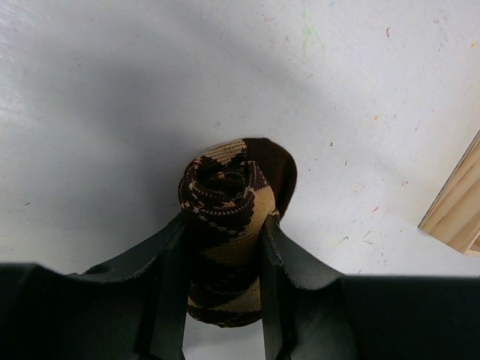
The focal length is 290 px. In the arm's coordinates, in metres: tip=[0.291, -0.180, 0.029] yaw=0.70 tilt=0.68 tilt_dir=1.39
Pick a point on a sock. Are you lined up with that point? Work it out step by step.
Sock: at (241, 183)
Spot straight below the gripper: (227, 216)
Gap right in the picture ≈ 0.005 m
Gap up in the picture ≈ 0.020 m
Picture right, in the arm's axes = (cos(yaw), sin(yaw)) = (cos(0.70), sin(0.70)) = (0.765, 0.644)
Picture up, in the arm's axes = (-sin(yaw), cos(yaw)) = (-0.644, 0.765)
Move = gap right × picture right + gap up × picture up = 0.005 × (0.765, 0.644) + 0.020 × (-0.644, 0.765) = (-0.009, 0.019) m
Target = tip + move = (0.291, -0.180) + (-0.009, 0.019) = (0.282, -0.161) m
Length of the move = √((-0.009)² + 0.019²) = 0.021 m
Lined up (within 0.02 m)? 0.021 ≥ 0.02, so no
